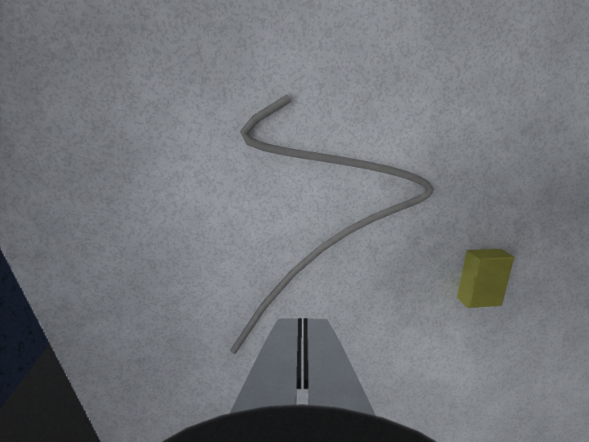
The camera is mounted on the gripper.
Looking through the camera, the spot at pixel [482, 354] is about 28.2cm away.
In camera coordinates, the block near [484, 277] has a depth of 23.7cm.
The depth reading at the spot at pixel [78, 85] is 18.0cm.
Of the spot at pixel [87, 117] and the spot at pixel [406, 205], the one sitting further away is the spot at pixel [406, 205].
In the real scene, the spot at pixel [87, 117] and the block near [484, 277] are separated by 25.7cm, point to point.
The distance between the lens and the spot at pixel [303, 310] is 24.5cm.
